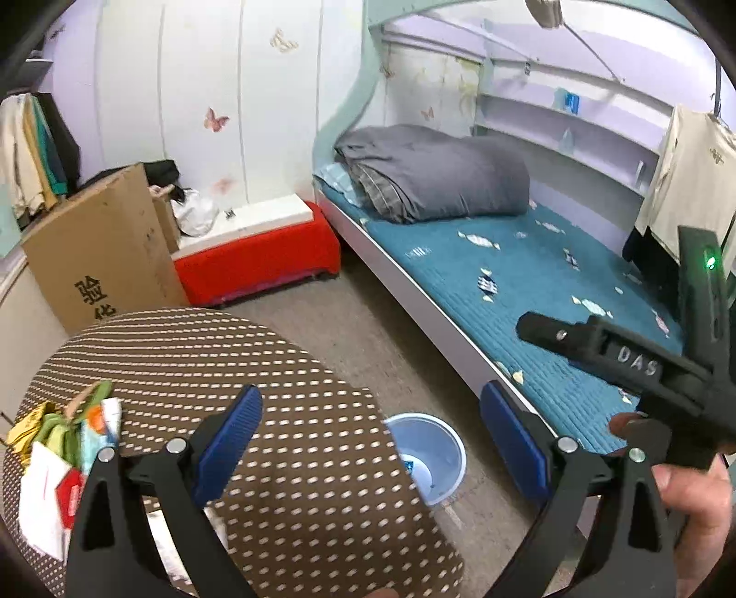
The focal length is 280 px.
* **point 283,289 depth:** 1.4 meters
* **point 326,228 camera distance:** 1.3 meters
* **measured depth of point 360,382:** 1.0 meters
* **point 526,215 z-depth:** 1.3 meters
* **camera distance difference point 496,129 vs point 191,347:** 1.2 meters
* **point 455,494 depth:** 0.7 meters
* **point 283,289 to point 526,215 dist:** 1.3 meters
